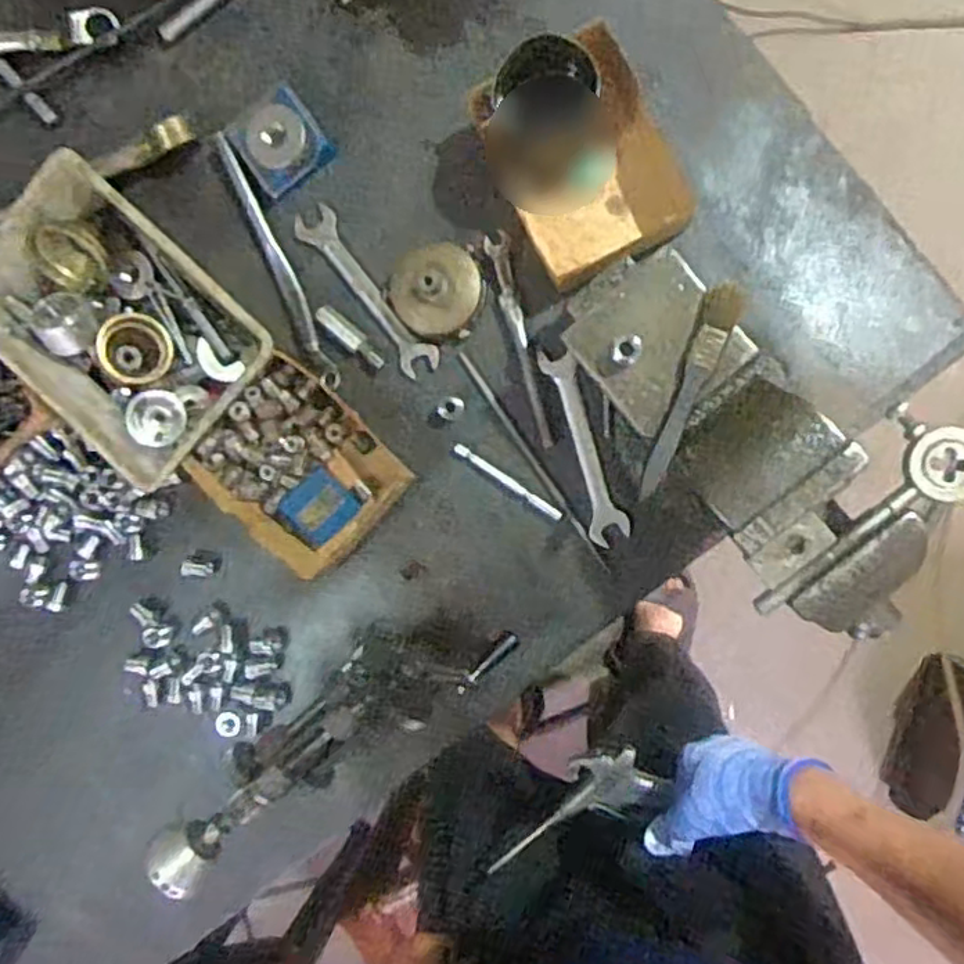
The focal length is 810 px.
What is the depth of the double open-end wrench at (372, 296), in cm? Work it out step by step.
Opposite edges: (314, 219), (433, 371)
Real span parallel to the image plane ~ 16.7 cm
Apparent span = sqrt((433 - 314)**2 + (371 - 219)**2) = 193 px
Distance = focal length * real span / apparent span = 810 * 16.7 / 193 = 70.1 cm
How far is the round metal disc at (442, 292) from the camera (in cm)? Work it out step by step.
Opposite edges: (435, 242), (435, 342)
Real span parallel to the image plane ~ 8.3 cm
Apparent span = 342 - 242 = 100 px
Distance = focal length * real span / apparent span = 810 * 8.3 / 100 = 67.2 cm
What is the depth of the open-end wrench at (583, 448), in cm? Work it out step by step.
Opposite edges: (553, 359), (608, 548)
Real span parallel to the image plane ~ 16.5 cm
Apparent span = sqrt((608 - 553)**2 + (548 - 359)**2) = 197 px
Distance = focal length * real span / apparent span = 810 * 16.5 / 197 = 67.8 cm
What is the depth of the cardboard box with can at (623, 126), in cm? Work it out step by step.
Opposite edges: (575, 34), (677, 236)
Real span parallel to the image plane ~ 17.8 cm
Apparent span = sqrt((677 - 575)**2 + (236 - 34)**2) = 226 px
Distance = focal length * real span / apparent span = 810 * 17.8 / 226 = 63.8 cm
